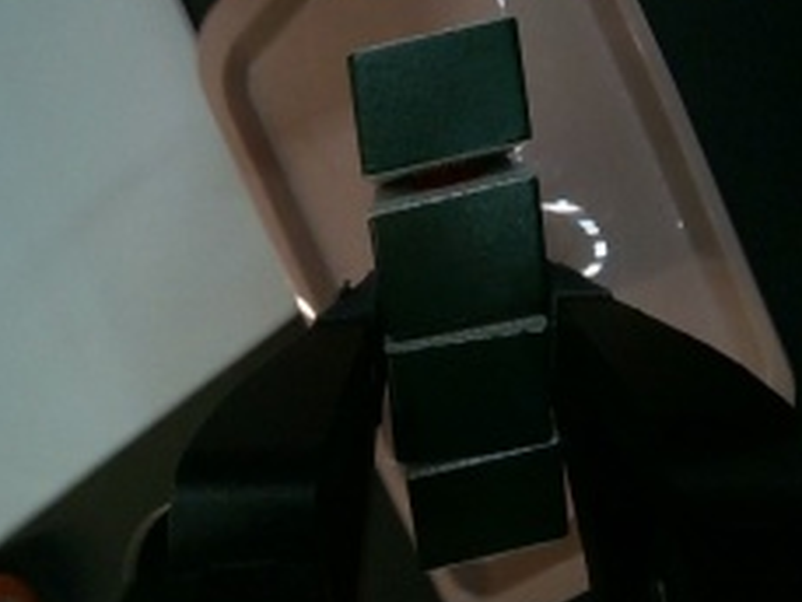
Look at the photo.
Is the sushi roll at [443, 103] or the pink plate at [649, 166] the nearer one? The sushi roll.
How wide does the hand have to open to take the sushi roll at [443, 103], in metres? 0.031 metres.
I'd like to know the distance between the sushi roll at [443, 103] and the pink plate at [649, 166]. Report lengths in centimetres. 14.9 centimetres.
